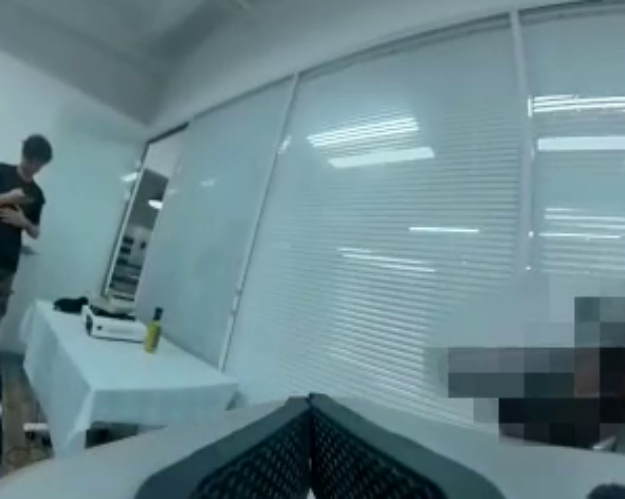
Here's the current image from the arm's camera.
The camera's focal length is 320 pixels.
(1) For this image, is the camera closer to the spot at pixel 11,354 or not, when compared with the spot at pixel 121,337?
Solution: No.
(2) Can you estimate how far the spot at pixel 381,247 is from the spot at pixel 154,215? Answer in feet. A rough figure will do. Reply in plain English.
Solution: Measured in 3D, the distance from the spot at pixel 154,215 to the spot at pixel 381,247 is 7 ft.
(3) Which is closer to the camera if you compare the spot at pixel 154,215 and the spot at pixel 388,11? Reply in plain English.
Solution: Of the spot at pixel 388,11 and the spot at pixel 154,215, the one nearer the lens is the spot at pixel 388,11.
